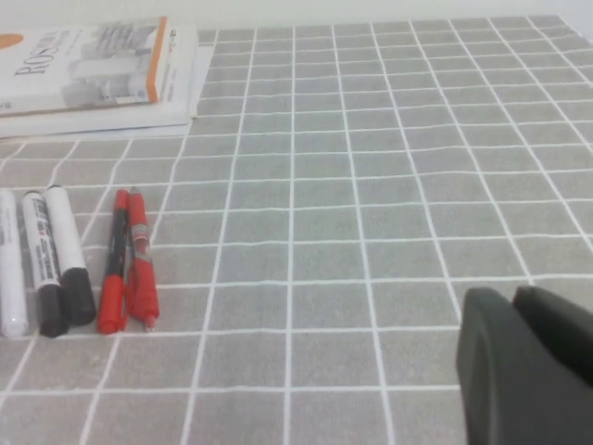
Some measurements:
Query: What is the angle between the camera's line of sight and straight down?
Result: 53 deg
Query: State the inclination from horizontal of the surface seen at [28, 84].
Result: 2 deg
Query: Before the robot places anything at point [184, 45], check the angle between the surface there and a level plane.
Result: 19 deg
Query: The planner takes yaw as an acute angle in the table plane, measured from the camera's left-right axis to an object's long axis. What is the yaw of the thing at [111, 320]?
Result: 80 deg
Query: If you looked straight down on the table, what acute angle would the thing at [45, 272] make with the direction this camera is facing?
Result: 23 deg
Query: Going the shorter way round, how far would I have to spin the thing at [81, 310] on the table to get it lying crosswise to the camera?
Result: 66 deg
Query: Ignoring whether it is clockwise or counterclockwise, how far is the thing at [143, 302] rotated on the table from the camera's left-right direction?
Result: 74 deg
